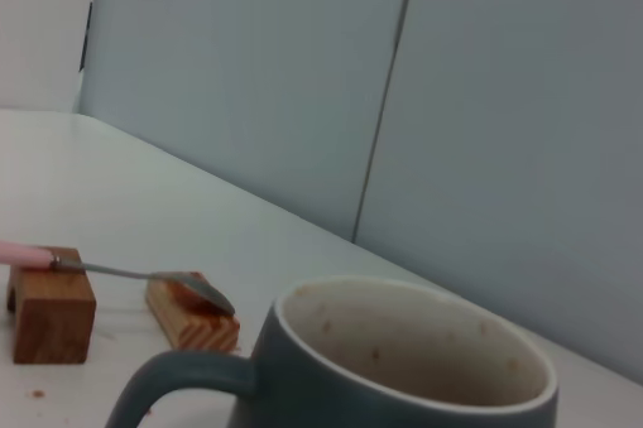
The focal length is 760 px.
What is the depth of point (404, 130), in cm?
58.0
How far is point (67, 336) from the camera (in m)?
0.330
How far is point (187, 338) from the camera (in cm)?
36.0
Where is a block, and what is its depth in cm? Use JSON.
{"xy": [53, 303], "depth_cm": 32.4}
